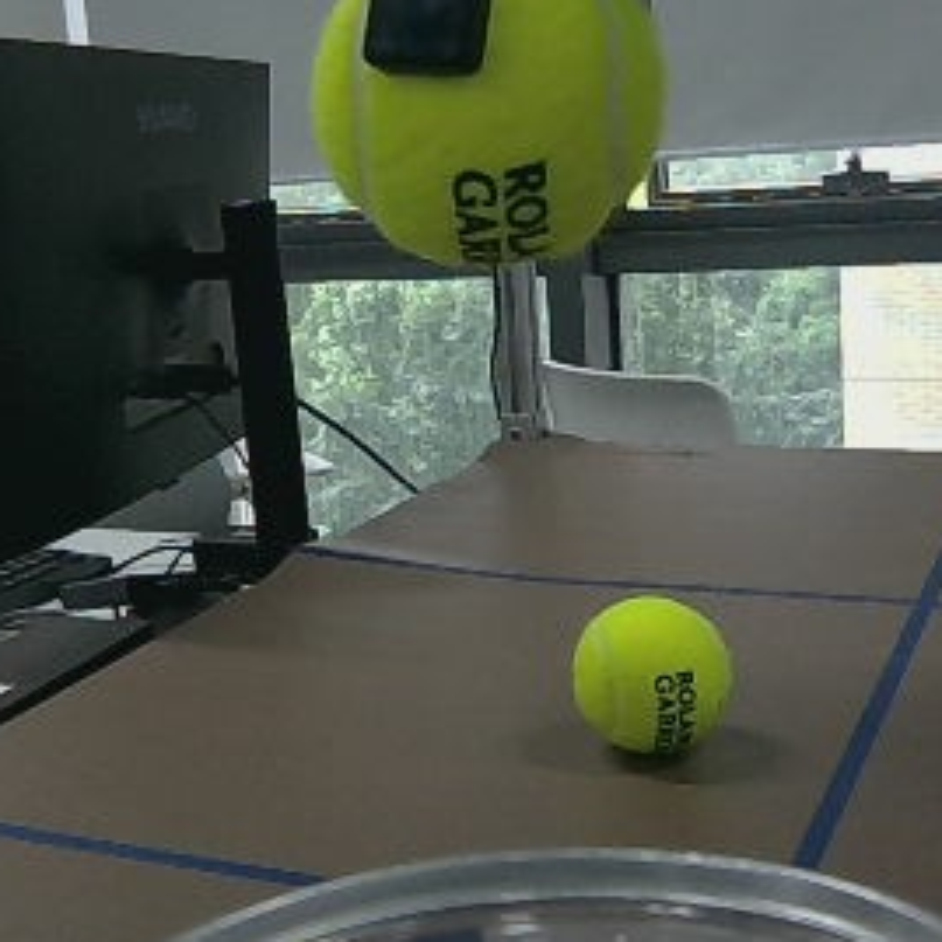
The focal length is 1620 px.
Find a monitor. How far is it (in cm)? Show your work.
Position in the image: (124, 344)
Edge pixels: (117, 51), (134, 499)
Span in the image = sqrt((134 - 117)**2 + (499 - 51)**2) = 448 px
Physical span ~ 31.2 cm
Distance = focal length * physical span / span in the image = 1620 * 31.2 / 448 = 112.8 cm
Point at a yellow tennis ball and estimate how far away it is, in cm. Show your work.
Position in the image: (506, 162)
Edge pixels: (328, 153), (660, 53)
Span in the image = sqrt((660 - 328)**2 + (153 - 53)**2) = 347 px
Physical span ~ 6.3 cm
Distance = focal length * physical span / span in the image = 1620 * 6.3 / 347 = 29.4 cm
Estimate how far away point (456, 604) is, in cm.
95.2
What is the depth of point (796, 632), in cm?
86.5
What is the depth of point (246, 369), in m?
1.197
